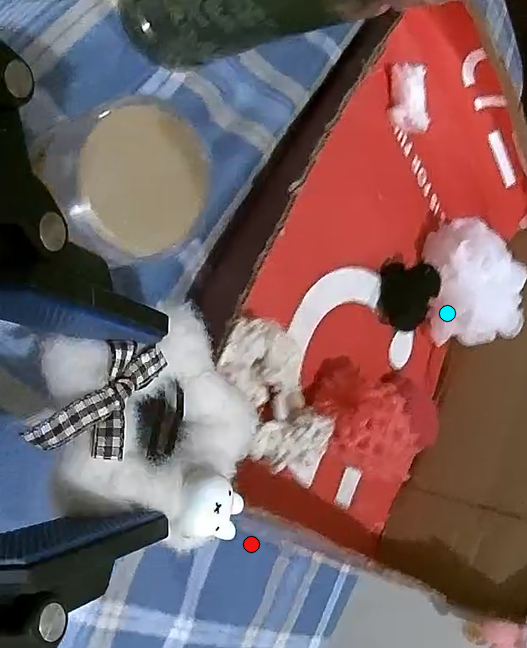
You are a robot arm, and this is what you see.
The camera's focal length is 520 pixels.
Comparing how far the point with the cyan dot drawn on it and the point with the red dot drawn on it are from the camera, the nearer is the point with the red dot drawn on it.
